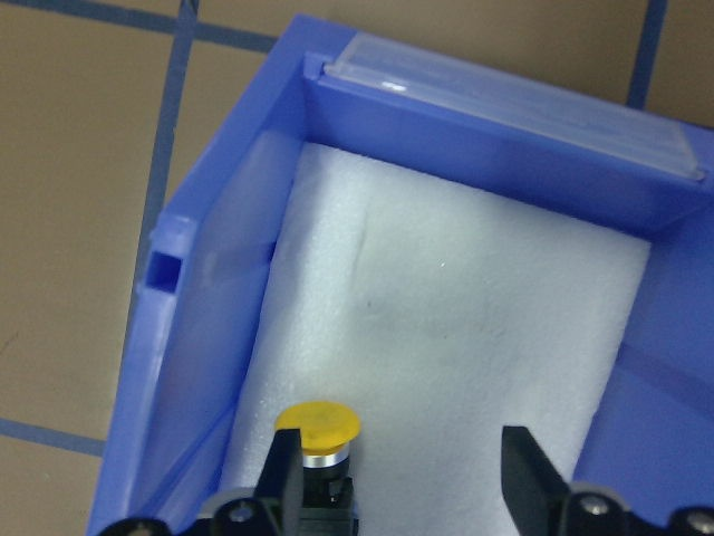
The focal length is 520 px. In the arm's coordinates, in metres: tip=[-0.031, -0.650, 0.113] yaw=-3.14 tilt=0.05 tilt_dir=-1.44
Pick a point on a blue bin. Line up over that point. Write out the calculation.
Blue bin: at (600, 162)
Where the gripper would land: (388, 376)
Offset right in the picture: about 0.086 m
Offset up in the picture: about 0.096 m
Picture right, in the arm's axes = (cos(yaw), sin(yaw)) = (cos(-3.14), sin(-3.14)) = (-1.000, -0.002)
Picture up, in the arm's axes = (-sin(yaw), cos(yaw)) = (0.002, -1.000)
Move = offset right * picture right + offset up * picture up = 0.086 * (-1.000, -0.002) + 0.096 * (0.002, -1.000) = (-0.086, -0.096) m
New position = tip + move = (-0.031, -0.650) + (-0.086, -0.096) = (-0.117, -0.746) m
Distance to move = sqrt((-0.086)^2 + (-0.096)^2) = 0.129 m
Lined up to begin with (within 0.02 m)? 0.129 >= 0.02, so no
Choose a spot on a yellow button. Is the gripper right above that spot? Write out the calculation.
Yellow button: at (328, 424)
Where the gripper would land: (388, 376)
Offset right in the picture: about -0.028 m
Offset up in the picture: about -0.016 m
Picture right, in the arm's axes = (cos(yaw), sin(yaw)) = (cos(-3.14), sin(-3.14)) = (-1.000, -0.002)
Picture up, in the arm's axes = (-sin(yaw), cos(yaw)) = (0.002, -1.000)
Move = offset right * picture right + offset up * picture up = -0.028 * (-1.000, -0.002) + (-0.016) * (0.002, -1.000) = (0.028, 0.016) m
New position = tip + move = (-0.031, -0.650) + (0.028, 0.016) = (-0.003, -0.634) m
Distance to move = sqrt(0.028^2 + 0.016^2) = 0.032 m
Lined up (within 0.02 m)? 0.032 >= 0.02, so no
